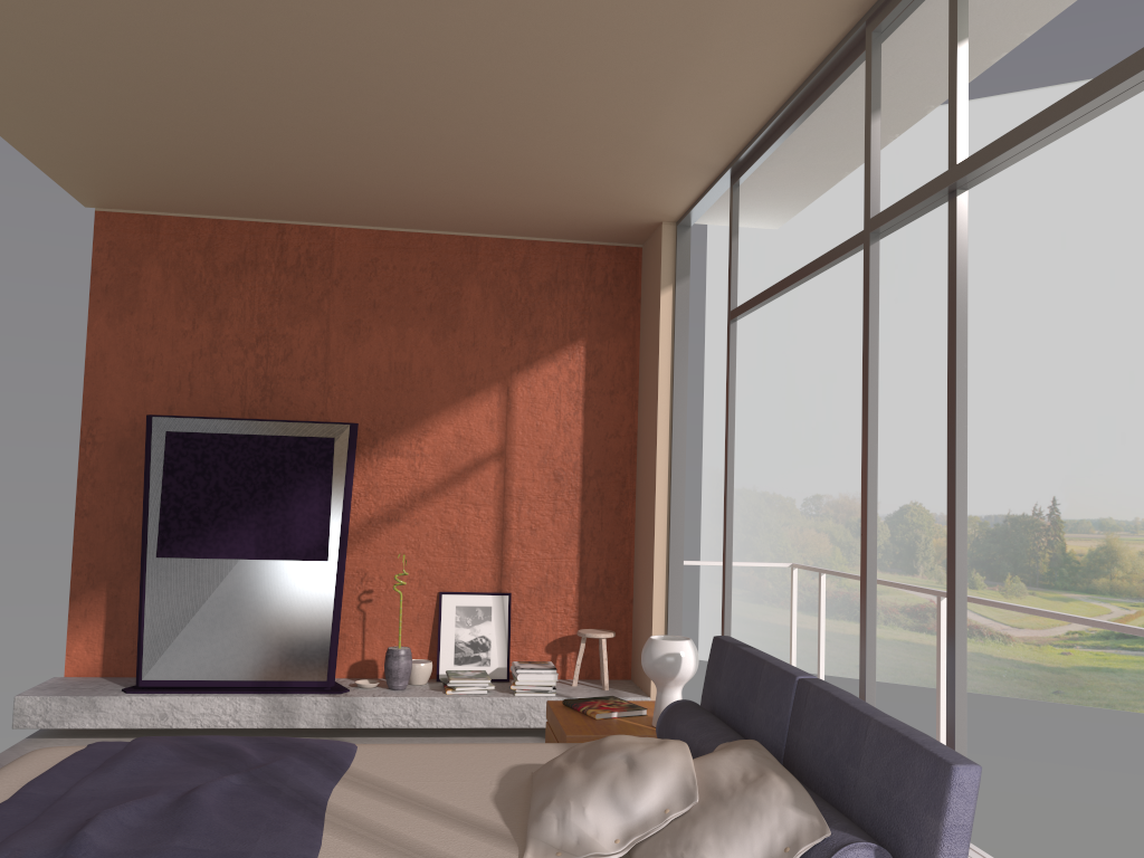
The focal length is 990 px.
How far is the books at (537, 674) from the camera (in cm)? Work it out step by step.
Edges: (515, 678), (557, 673)
Physical span ≈ 25.6 cm
Apparent span = √((557 - 515)² + (678 - 673)²) = 42 px
Distance = focal length × physical span / apparent span = 990 × 25.6 / 42 = 603.4 cm
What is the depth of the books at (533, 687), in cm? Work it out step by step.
Edges: (510, 689), (556, 687)
Physical span ≈ 27.7 cm
Apparent span = √((556 - 510)² + (689 - 687)²) = 46 px
Distance = focal length × physical span / apparent span = 990 × 27.7 / 46 = 596.2 cm
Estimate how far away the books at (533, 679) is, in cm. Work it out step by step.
Edges: (514, 682), (557, 678)
Physical span ≈ 26.2 cm
Apparent span = √((557 - 514)² + (682 - 678)²) = 43 px
Distance = focal length × physical span / apparent span = 990 × 26.2 / 43 = 603.2 cm
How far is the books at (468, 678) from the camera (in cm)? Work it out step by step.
Edges: (446, 677), (490, 678)
Physical span ≈ 26.4 cm
Apparent span = √((490 - 446)² + (678 - 677)²) = 44 px
Distance = focal length × physical span / apparent span = 990 × 26.4 / 44 = 594.0 cm
